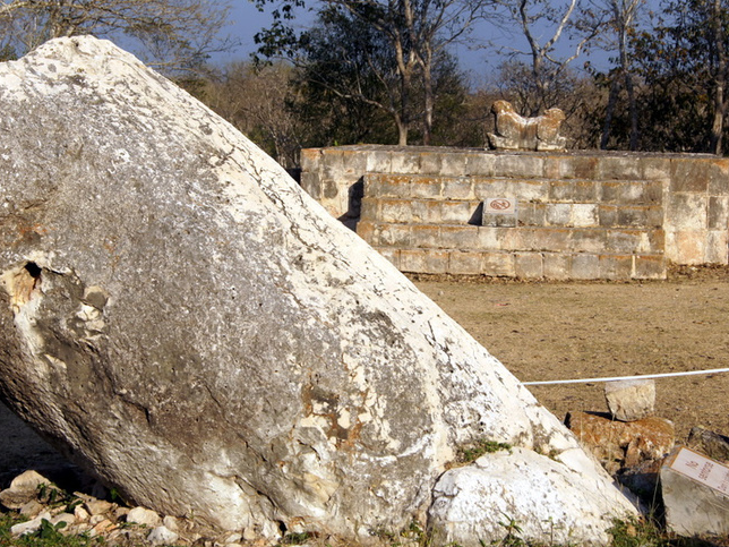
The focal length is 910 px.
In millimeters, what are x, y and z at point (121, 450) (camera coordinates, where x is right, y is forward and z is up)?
(-838, 3152, -609)

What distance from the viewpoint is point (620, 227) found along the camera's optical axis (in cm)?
1069

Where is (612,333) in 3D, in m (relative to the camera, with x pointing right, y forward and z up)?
(2.09, 7.62, -0.50)

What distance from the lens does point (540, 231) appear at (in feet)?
34.9

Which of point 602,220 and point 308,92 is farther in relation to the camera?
point 308,92

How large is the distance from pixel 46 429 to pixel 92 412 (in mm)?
267

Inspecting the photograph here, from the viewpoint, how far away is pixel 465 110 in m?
26.4

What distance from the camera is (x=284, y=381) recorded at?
3030 millimetres

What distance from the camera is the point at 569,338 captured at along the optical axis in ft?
24.4

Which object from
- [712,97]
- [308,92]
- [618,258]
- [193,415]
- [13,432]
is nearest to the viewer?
[193,415]

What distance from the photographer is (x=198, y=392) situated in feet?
9.95

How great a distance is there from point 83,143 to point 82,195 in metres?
0.18

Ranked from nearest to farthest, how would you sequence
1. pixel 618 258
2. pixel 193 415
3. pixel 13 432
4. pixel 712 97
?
1. pixel 193 415
2. pixel 13 432
3. pixel 618 258
4. pixel 712 97

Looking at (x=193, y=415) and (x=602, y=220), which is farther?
(x=602, y=220)

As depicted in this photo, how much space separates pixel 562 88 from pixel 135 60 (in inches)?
884

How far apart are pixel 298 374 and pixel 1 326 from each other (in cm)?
101

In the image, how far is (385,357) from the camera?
10.3 ft

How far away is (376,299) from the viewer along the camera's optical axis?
10.7 feet

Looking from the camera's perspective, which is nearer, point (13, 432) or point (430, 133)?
point (13, 432)

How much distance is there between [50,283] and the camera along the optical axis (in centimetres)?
303

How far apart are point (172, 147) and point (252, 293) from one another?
593 mm

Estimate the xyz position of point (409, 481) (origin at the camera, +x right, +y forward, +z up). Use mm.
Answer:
(153, 3111, -710)

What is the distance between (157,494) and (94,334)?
0.62 meters
